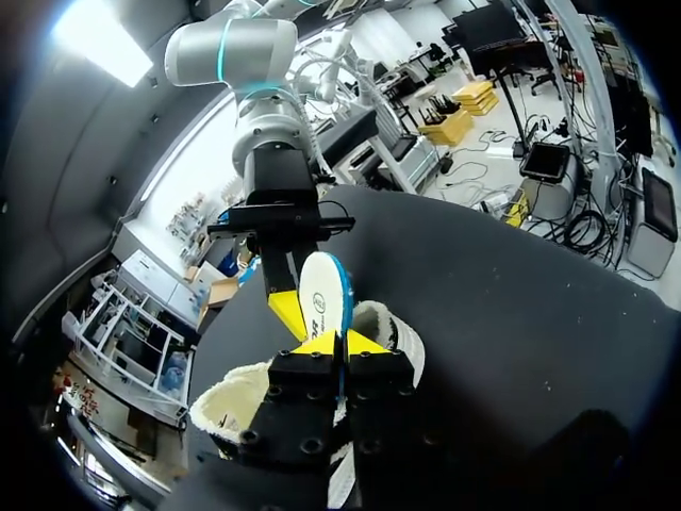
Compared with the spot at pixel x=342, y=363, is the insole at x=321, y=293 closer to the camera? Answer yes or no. No.
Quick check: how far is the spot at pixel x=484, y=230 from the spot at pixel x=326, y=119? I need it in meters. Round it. 4.08 m.
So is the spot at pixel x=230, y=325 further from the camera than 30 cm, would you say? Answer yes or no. Yes.
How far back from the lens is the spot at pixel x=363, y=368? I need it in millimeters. 83 mm.
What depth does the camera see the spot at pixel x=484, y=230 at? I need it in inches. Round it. 7 in.
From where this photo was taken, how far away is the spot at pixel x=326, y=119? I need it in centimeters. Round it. 353 cm.
